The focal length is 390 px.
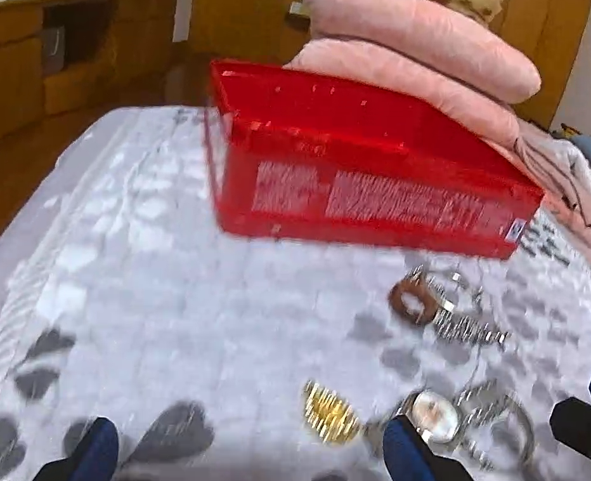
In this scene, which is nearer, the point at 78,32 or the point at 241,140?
the point at 241,140

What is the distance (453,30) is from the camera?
2.719ft

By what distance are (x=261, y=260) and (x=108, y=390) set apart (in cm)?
11.1

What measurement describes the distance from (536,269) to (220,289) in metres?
0.28

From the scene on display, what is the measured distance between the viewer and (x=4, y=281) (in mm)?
157

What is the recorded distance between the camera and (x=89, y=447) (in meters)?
0.08

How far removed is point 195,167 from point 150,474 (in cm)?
23.3

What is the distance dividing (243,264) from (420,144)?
12.79 inches

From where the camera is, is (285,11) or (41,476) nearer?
(41,476)

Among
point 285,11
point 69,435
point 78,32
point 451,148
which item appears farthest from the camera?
point 285,11

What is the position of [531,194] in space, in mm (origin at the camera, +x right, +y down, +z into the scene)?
(180, -43, 259)

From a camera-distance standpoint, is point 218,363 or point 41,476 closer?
point 41,476

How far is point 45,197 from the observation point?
22.5 centimetres

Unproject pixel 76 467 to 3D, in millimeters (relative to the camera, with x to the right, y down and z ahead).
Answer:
(-52, 53, 71)

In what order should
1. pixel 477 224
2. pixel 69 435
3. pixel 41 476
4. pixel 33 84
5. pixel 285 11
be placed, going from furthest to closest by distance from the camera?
pixel 285 11 > pixel 33 84 > pixel 477 224 > pixel 69 435 > pixel 41 476

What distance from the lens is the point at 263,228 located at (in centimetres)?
22.8

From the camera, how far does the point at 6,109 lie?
48.21 inches

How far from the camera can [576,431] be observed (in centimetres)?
10.9

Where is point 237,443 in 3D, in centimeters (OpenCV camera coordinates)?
(-2.0, 7.2, 12.5)

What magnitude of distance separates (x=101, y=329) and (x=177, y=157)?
187mm

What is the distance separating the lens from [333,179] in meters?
0.22

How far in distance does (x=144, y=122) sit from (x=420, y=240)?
0.915ft

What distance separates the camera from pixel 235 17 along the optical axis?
3.40 meters
